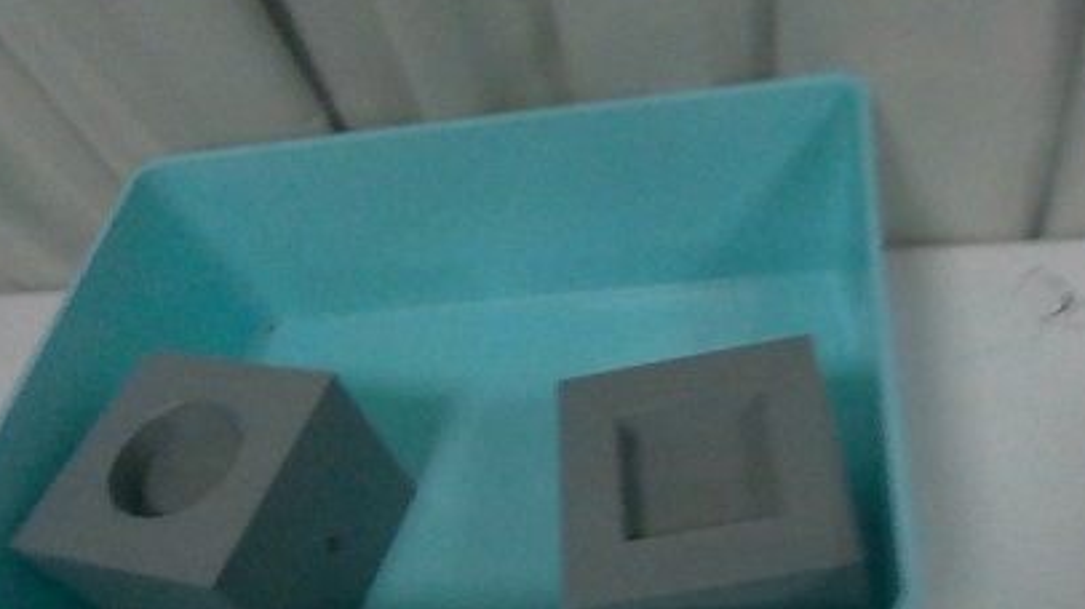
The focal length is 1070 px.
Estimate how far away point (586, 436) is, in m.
0.353
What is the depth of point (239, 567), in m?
0.353
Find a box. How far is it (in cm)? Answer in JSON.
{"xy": [455, 265], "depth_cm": 49.8}
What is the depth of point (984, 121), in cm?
43.0
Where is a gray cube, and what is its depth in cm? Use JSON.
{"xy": [231, 503], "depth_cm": 36.1}
